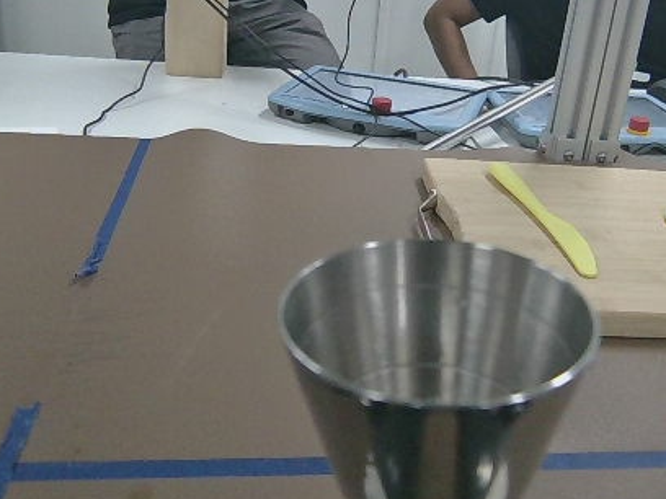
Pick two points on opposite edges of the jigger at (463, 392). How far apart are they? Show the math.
Physical size ~ 5.8 cm
Opposite edges: (304, 392), (568, 392)
Size in the image = 568 - 304 = 264 px
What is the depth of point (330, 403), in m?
0.165
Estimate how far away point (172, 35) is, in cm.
123.2
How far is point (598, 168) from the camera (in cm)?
65.8
